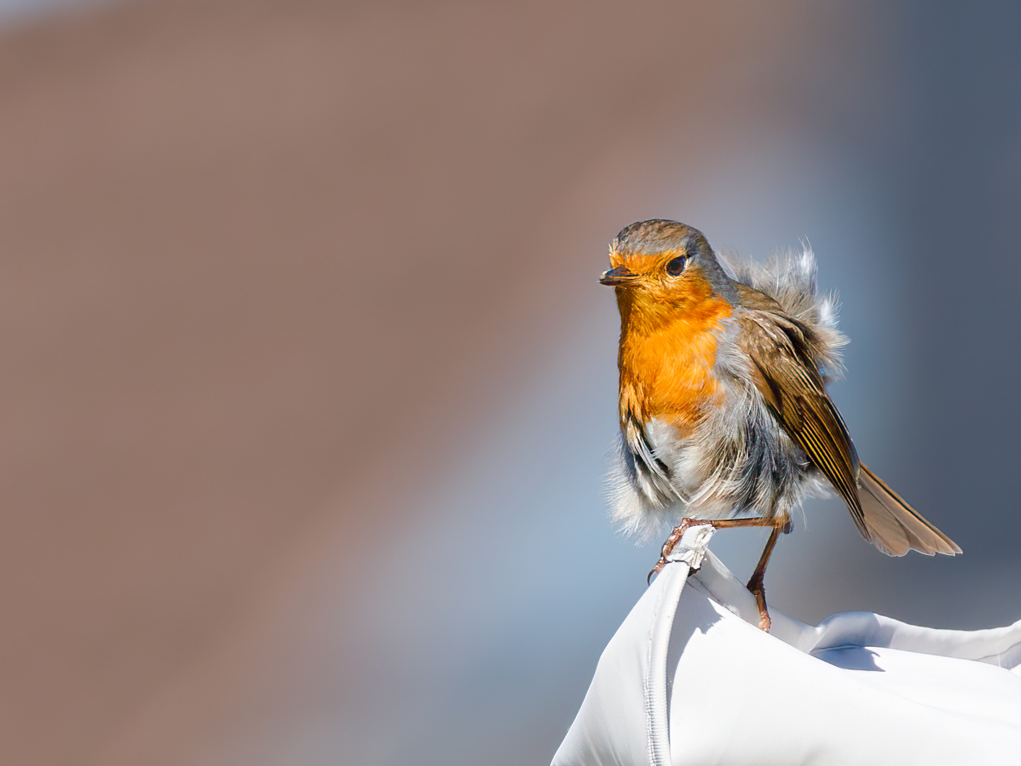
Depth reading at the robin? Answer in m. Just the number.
0.353
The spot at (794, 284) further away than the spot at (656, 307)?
Yes
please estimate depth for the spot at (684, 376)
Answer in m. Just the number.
0.349
